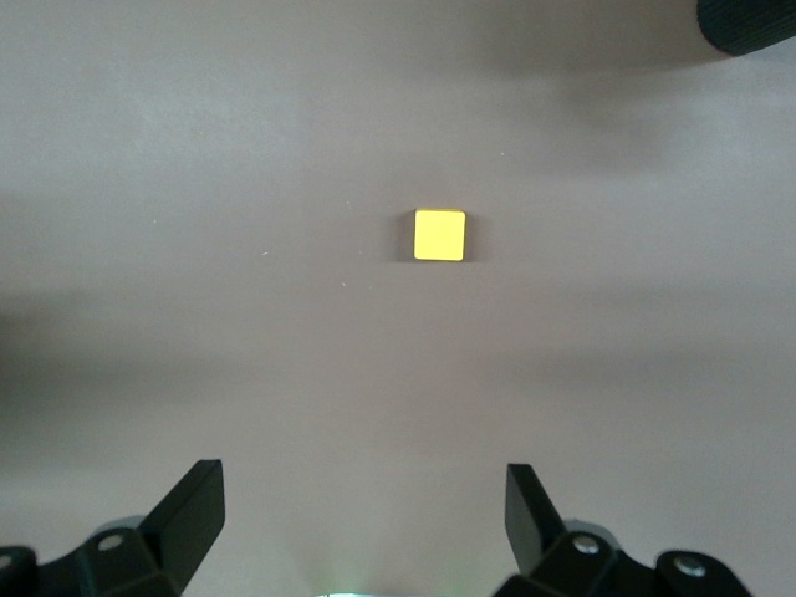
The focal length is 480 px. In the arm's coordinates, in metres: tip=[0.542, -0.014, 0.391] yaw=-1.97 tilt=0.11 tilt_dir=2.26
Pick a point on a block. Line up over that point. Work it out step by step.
Block: pixel (439, 235)
Where the gripper would land: (405, 279)
Gap right in the image ≈ 0.037 m
Gap up in the image ≈ 0.054 m
Image right, in the arm's axes = (cos(yaw), sin(yaw)) = (cos(-1.97), sin(-1.97)) = (-0.389, -0.921)
Image up, in the arm's axes = (-sin(yaw), cos(yaw)) = (0.921, -0.389)
Move = gap right × image right + gap up × image up = 0.037 × (-0.389, -0.921) + 0.054 × (0.921, -0.389) = (0.035, -0.055) m
Target = tip + move = (0.542, -0.014) + (0.035, -0.055) = (0.577, -0.069) m
Distance to move = √(0.035² + (-0.055)²) = 0.065 m
Lined up to begin with (within 0.02 m)? 0.065 ≥ 0.02, so no
